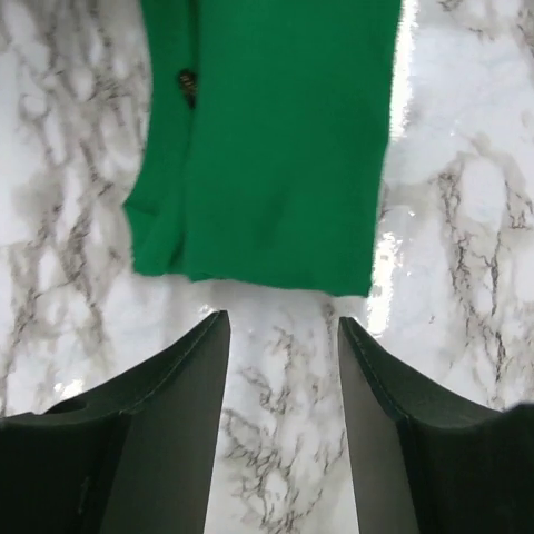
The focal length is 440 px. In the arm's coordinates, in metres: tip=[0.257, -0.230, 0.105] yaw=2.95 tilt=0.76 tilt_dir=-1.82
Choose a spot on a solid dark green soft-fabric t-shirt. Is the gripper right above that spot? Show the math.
Solid dark green soft-fabric t-shirt: at (263, 197)
Going straight down, the gripper lands at: (278, 288)
Error right in the image ≈ -0.007 m
Error up in the image ≈ 0.047 m
Image right, in the arm's axes = (cos(yaw), sin(yaw)) = (cos(2.95), sin(2.95)) = (-0.982, 0.190)
Image up, in the arm's axes = (-sin(yaw), cos(yaw)) = (-0.190, -0.982)
Move = error right × image right + error up × image up = -0.007 × (-0.982, 0.190) + 0.047 × (-0.190, -0.982) = (-0.002, -0.047) m
Target = tip + move = (0.257, -0.230) + (-0.002, -0.047) = (0.255, -0.277) m
Distance to move = √((-0.002)² + (-0.047)²) = 0.047 m
Lined up (within 0.02 m)? 0.047 ≥ 0.02, so no
